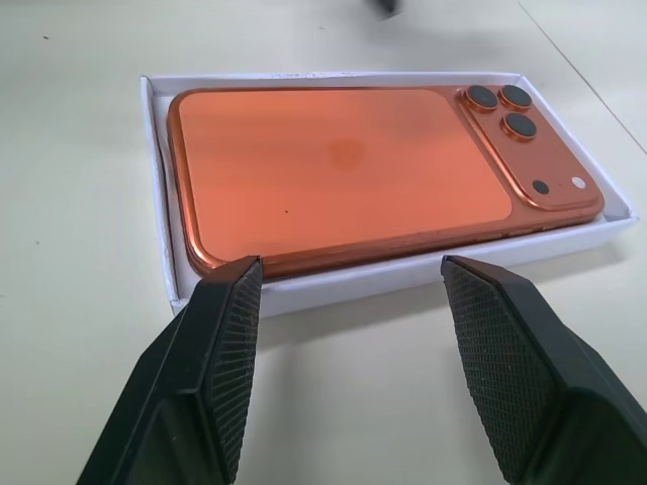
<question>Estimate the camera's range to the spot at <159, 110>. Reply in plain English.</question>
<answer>About 149 mm from the camera.</answer>
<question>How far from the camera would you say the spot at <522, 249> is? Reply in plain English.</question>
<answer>144 mm or so.</answer>
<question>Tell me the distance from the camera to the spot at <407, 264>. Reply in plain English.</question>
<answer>The depth is 123 mm.</answer>
